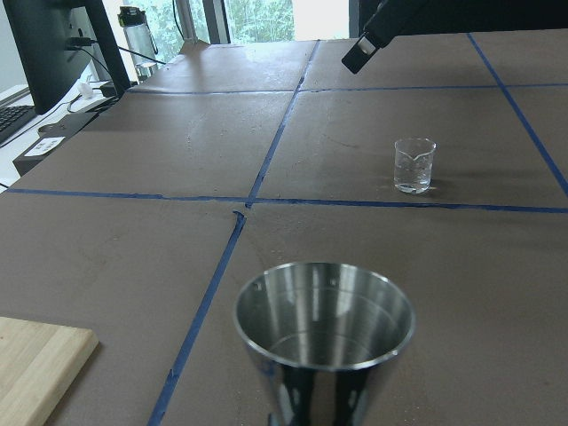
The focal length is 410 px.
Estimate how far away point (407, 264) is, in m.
0.435
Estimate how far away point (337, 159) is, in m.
0.624
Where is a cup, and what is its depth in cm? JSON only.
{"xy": [419, 169], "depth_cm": 51.7}
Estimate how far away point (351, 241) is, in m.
0.470
